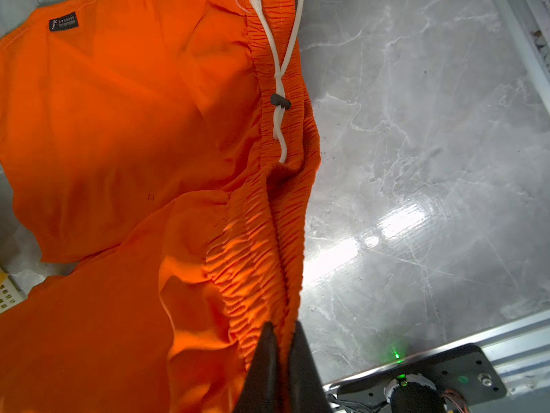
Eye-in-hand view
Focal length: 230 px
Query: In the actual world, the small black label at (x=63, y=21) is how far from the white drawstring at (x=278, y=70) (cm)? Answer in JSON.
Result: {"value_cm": 27.8}
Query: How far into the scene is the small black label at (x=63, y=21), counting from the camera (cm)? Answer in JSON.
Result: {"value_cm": 27.9}
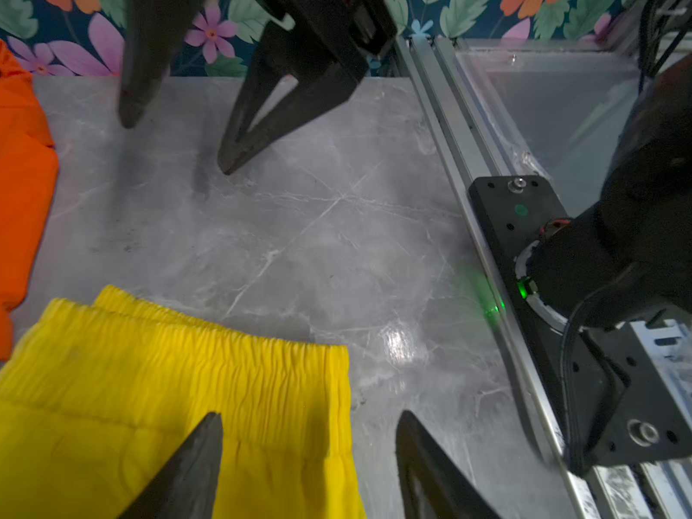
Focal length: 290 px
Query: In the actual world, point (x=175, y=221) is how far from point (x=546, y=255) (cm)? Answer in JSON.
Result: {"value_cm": 26.4}
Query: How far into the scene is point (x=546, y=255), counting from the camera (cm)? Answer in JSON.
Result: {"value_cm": 20.7}
